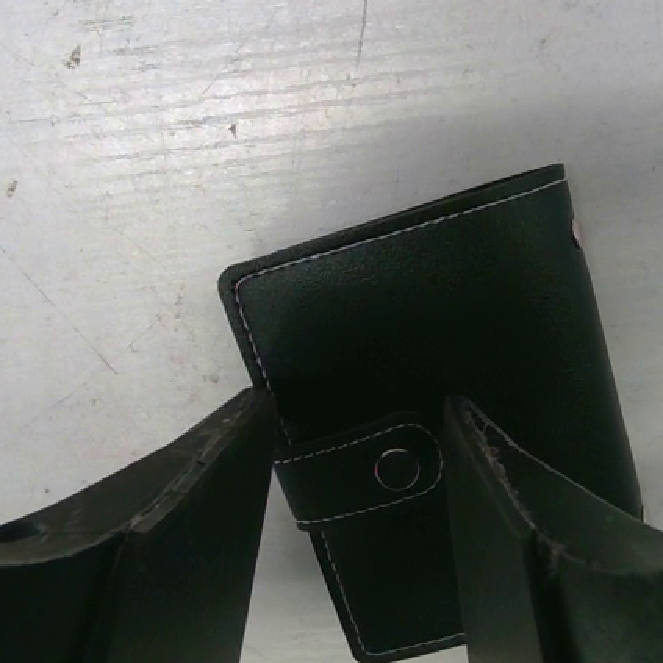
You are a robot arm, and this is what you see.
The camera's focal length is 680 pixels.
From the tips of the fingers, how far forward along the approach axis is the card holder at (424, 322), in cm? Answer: 1.2cm
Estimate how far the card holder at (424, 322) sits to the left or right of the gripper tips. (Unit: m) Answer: right 0.015m
